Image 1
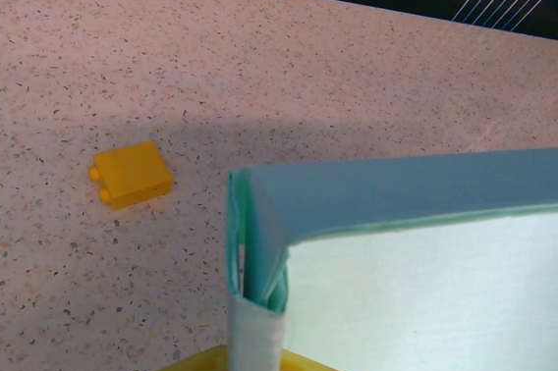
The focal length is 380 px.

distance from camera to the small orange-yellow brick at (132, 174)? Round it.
about 23 centimeters
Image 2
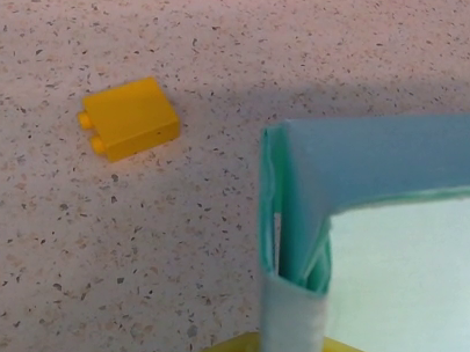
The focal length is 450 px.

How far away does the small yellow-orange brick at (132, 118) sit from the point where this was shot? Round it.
about 22 centimeters
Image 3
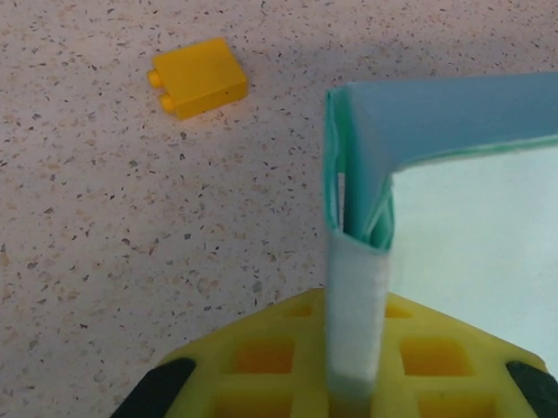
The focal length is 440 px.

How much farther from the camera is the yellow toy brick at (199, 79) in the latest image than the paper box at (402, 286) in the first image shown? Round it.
12 centimeters
